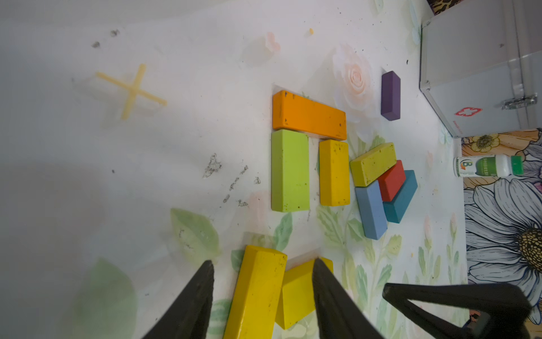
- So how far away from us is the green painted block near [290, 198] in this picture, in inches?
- 5.8 in.
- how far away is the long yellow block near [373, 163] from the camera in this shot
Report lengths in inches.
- 8.9 in.
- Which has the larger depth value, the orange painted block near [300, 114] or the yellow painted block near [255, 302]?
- The orange painted block.
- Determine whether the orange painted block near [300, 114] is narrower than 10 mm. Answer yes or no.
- No.
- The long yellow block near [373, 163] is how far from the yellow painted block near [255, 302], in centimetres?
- 19.0 cm.
